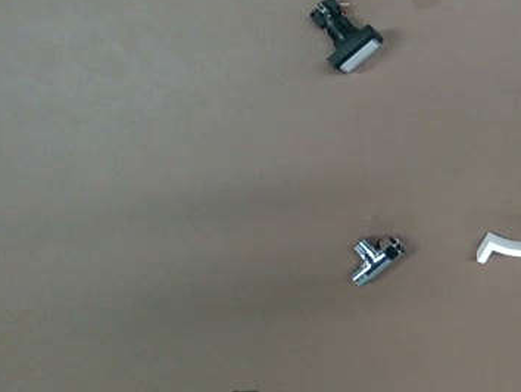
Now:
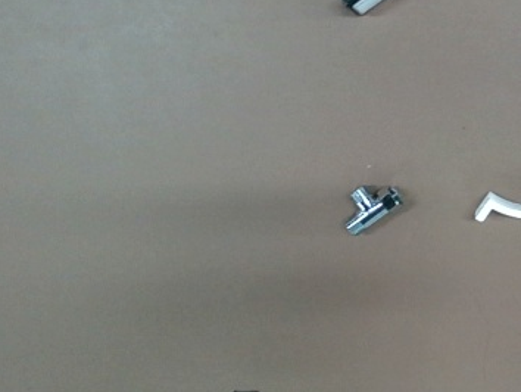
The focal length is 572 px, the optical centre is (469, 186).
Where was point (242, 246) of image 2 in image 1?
[250, 306]
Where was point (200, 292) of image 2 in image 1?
[213, 353]
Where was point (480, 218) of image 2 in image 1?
[482, 260]
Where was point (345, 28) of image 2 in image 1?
[333, 87]
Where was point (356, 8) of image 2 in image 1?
[343, 67]
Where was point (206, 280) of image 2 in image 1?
[218, 341]
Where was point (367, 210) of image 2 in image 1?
[370, 261]
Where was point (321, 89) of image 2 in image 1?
[315, 147]
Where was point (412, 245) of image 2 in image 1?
[417, 290]
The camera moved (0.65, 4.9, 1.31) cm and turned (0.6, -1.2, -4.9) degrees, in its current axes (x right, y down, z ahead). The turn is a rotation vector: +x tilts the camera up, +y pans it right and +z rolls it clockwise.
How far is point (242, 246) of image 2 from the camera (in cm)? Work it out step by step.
Match in image 1: (250, 306)
Lens distortion: small
Without the rotation = (250, 306) rotated by (-0.6, 1.2, 4.9) degrees = (254, 293)
Parallax in y = 293 − 246 = 47 px
Pixels from centre = 293 − 186 = 107 px
Depth = (focal length × move down − pixels from centre × move ahead) ÷ parallax = (572 × 4.9 − 107 × 1.31) ÷ 47 = (2802.8 − 140.17) ÷ 47 = 2662.63 ÷ 47 = 56.7 cm
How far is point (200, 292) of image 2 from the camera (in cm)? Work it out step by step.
Match in image 1: (213, 353)
Lens distortion: small
Without the rotation = (213, 353) rotated by (-0.6, 1.2, 4.9) degrees = (213, 336)
Parallax in y = 336 − 292 = 44 px
Pixels from centre = 336 − 186 = 150 px
Depth = (focal length × move down − pixels from centre × move ahead) ÷ parallax = (572 × 4.9 − 150 × 1.31) ÷ 44 = (2802.8 − 196.5) ÷ 44 = 2606.3 ÷ 44 = 59.2 cm
